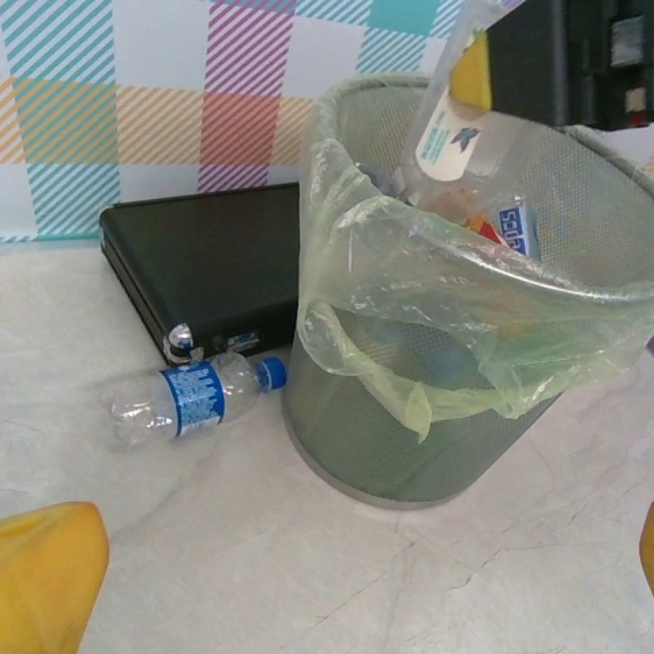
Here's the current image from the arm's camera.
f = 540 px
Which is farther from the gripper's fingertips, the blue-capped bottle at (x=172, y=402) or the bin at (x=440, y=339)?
blue-capped bottle

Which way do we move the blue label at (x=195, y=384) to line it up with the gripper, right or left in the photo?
right

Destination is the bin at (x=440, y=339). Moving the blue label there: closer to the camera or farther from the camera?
closer

